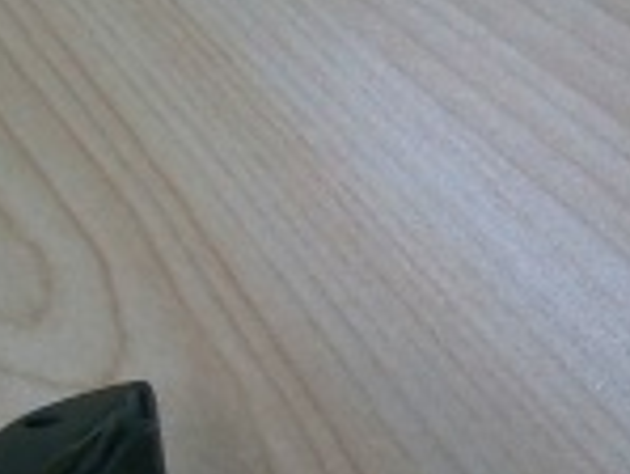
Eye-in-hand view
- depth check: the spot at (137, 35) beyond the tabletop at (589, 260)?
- yes
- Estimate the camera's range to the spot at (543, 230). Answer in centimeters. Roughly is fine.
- Depth: 11 cm.
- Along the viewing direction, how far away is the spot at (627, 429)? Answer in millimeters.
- I'd estimate 95 mm.
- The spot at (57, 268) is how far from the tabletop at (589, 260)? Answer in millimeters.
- Around 65 mm.
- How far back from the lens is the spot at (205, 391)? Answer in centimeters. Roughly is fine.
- 11 cm or so.
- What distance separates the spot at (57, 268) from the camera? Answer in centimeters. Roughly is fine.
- Around 12 cm.
